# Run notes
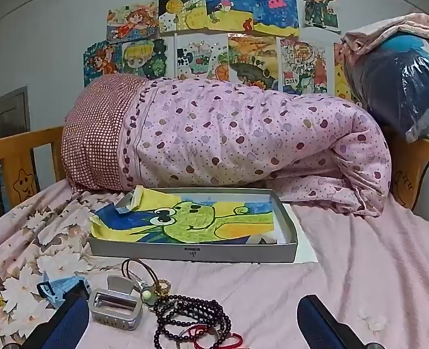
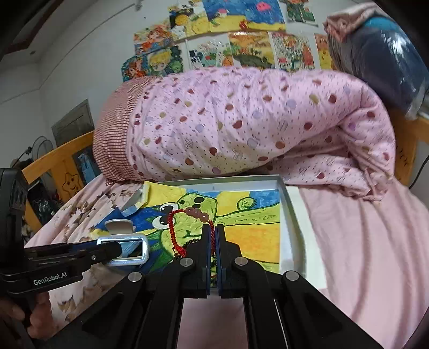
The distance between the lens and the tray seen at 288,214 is 25.9 cm.
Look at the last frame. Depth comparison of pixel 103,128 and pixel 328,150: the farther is pixel 103,128.
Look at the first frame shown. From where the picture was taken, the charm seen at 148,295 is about 27.1 cm away.
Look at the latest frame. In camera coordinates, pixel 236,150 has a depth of 31.7 cm.
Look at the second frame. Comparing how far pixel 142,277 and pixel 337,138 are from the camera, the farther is pixel 337,138.
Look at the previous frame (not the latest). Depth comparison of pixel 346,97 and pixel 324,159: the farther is pixel 346,97.
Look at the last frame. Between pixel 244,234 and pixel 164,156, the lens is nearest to pixel 244,234.
